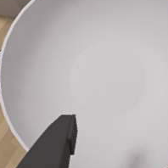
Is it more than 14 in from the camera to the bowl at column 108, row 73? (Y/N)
N.

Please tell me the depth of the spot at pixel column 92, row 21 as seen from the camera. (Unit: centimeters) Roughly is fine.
About 24 cm.

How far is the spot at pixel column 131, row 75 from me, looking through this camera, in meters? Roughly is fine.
About 0.23 m.

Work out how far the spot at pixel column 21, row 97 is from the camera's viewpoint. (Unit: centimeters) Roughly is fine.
About 21 cm.

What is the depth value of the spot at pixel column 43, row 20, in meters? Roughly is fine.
About 0.22 m.

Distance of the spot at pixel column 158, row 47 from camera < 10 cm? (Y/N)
N.

